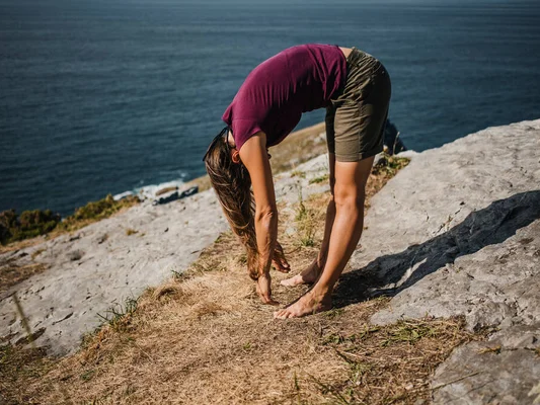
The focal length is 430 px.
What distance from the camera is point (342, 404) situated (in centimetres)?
285

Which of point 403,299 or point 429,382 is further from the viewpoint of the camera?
point 403,299

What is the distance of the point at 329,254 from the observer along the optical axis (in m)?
3.78

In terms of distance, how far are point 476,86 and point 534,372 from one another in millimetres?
71221

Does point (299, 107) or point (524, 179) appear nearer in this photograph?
point (299, 107)

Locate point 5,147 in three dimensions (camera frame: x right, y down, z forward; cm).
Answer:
(-2578, -539, 4228)

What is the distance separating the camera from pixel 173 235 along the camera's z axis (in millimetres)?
8151

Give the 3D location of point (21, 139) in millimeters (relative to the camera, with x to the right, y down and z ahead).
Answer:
(-25267, -6449, 44115)

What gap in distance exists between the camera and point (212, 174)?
12.7ft

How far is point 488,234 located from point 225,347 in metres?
2.99

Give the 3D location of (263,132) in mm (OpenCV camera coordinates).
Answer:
(-46, -543, 3310)

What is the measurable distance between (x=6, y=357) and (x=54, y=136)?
152 ft

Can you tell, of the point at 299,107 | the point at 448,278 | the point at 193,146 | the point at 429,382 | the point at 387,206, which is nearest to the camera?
the point at 429,382

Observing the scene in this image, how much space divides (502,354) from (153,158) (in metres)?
40.7

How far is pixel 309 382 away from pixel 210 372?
0.90 metres

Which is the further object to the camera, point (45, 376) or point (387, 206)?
point (387, 206)

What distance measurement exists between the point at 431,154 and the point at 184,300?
16.0 feet

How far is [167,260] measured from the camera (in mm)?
6643

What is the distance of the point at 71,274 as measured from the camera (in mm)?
7772

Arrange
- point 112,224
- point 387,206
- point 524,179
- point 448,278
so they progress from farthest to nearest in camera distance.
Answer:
1. point 112,224
2. point 387,206
3. point 524,179
4. point 448,278

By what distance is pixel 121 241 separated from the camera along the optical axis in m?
9.54

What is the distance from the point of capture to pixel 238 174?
12.8 ft

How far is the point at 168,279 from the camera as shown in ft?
19.0
